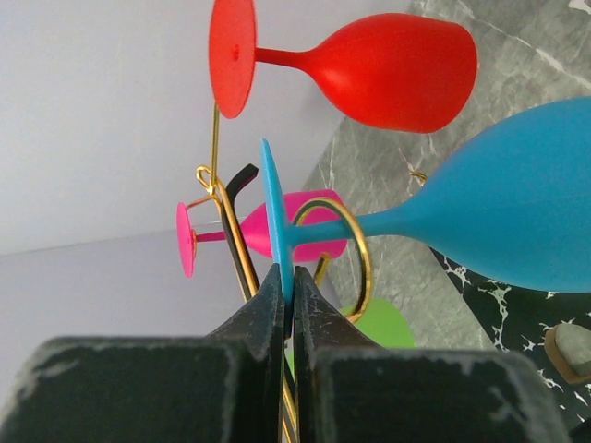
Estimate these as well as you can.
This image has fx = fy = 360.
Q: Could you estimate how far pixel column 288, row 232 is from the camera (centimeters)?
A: 13.3 cm
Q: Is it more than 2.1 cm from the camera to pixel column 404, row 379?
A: Yes
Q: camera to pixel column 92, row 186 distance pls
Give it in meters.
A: 0.504 m
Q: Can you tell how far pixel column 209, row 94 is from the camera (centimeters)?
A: 44.8 cm
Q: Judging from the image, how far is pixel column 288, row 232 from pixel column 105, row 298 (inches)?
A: 20.7 in
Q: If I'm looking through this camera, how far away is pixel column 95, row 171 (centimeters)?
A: 48.2 cm
